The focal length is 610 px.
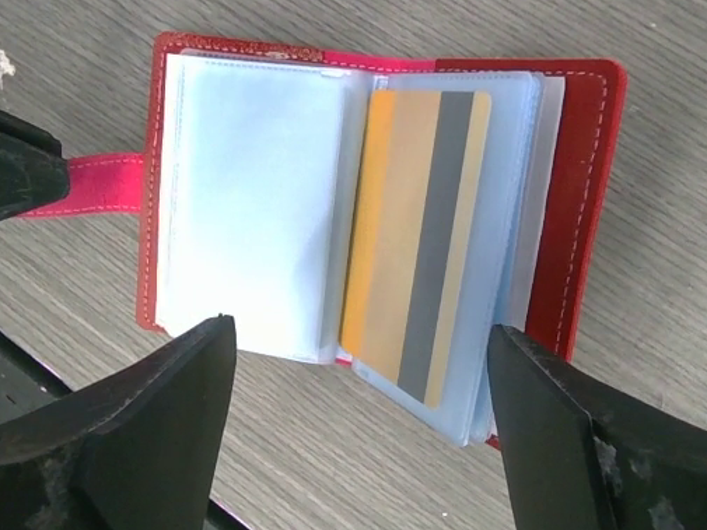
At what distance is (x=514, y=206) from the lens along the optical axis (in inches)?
5.52

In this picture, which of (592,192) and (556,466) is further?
(592,192)

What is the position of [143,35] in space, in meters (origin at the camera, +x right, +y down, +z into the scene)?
(-0.075, -0.082, 0.217)

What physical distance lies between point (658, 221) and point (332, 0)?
0.124 m

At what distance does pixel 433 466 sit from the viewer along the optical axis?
21.3cm

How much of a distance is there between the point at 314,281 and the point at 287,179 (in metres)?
0.034

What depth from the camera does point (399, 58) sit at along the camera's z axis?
19.3 centimetres

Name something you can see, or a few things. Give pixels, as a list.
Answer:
- clear sleeve [513, 253]

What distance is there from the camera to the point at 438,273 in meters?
0.161

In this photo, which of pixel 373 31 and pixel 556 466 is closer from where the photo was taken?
pixel 556 466

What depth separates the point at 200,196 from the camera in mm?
202

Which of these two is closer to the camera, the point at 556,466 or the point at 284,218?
the point at 556,466

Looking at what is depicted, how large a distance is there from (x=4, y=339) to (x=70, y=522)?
0.221m

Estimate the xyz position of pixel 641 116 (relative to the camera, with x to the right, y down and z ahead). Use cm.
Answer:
(8.5, -4.4, 17.6)

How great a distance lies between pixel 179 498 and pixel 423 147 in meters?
0.106

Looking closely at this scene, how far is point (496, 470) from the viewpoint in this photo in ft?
0.678

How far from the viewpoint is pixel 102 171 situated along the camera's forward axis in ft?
0.663

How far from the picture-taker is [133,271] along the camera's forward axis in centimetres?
23.5
